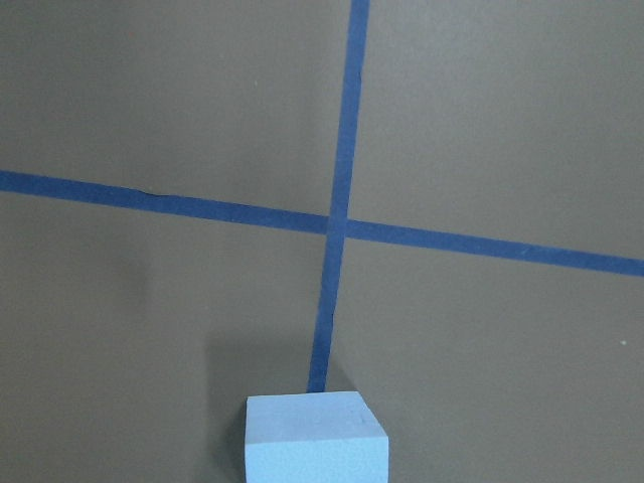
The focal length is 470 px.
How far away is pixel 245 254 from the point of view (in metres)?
0.24

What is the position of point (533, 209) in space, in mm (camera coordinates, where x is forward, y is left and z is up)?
(262, -119, 19)

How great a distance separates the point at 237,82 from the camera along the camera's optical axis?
0.779 ft

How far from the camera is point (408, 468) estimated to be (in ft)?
0.85

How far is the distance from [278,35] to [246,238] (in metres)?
0.11

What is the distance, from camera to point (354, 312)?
251 millimetres

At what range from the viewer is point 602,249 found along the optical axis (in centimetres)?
26.9

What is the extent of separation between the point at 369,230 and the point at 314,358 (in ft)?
0.24

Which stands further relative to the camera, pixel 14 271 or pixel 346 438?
pixel 14 271

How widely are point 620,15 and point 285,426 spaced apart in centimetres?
28.8

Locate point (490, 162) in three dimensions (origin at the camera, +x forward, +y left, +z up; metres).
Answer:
(0.258, -0.093, 0.045)

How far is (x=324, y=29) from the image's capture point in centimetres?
24.3

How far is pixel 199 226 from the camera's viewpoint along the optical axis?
0.24m

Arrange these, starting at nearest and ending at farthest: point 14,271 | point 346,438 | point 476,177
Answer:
point 346,438 → point 14,271 → point 476,177

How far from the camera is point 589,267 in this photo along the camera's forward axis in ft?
0.88

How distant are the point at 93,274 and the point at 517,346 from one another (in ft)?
0.76

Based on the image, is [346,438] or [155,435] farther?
[155,435]

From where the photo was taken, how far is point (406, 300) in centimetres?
25.4

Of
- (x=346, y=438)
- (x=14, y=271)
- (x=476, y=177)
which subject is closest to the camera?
(x=346, y=438)

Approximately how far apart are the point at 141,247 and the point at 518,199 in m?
0.20

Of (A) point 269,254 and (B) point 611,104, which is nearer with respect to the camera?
(A) point 269,254

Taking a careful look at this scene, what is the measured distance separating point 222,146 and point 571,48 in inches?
7.93

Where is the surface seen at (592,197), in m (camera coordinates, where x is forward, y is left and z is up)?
(0.267, -0.155, 0.026)
